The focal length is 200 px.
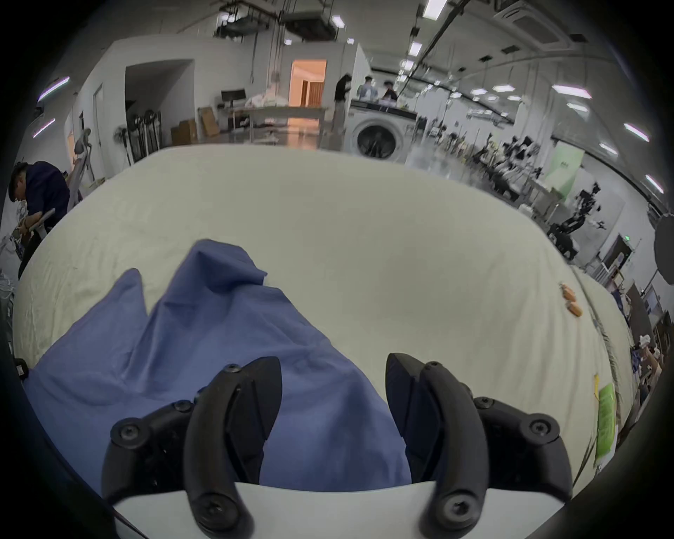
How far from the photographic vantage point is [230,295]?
184mm

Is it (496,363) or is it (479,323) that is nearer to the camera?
(496,363)

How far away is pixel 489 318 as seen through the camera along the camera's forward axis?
0.683 ft

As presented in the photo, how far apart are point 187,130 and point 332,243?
580.5 cm

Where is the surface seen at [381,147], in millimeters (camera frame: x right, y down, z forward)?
(405, -1129, 1583)

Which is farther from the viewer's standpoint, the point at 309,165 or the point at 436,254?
the point at 309,165

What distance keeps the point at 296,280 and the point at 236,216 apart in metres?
0.173

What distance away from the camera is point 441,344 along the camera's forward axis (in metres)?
0.181

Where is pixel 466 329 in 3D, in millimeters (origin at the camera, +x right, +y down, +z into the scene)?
(150, 69, 195)

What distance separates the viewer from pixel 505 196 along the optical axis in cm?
313.2

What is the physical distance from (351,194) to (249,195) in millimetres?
205

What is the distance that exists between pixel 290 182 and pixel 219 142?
14.908ft

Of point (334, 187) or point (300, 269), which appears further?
point (334, 187)

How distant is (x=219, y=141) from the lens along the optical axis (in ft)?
10.884

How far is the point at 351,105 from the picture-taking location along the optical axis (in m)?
1.318

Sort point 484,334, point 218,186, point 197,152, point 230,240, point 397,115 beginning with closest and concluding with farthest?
point 484,334, point 230,240, point 218,186, point 197,152, point 397,115

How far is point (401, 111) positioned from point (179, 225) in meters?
1.799

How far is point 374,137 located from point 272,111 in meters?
0.977

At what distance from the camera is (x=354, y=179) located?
0.460m

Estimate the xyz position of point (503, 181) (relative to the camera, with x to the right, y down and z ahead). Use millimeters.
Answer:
(3495, -1873, 2965)

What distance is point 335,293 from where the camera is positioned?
0.213 metres

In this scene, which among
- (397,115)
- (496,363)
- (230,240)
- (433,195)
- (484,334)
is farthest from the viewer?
(397,115)

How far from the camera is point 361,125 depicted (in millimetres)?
1431
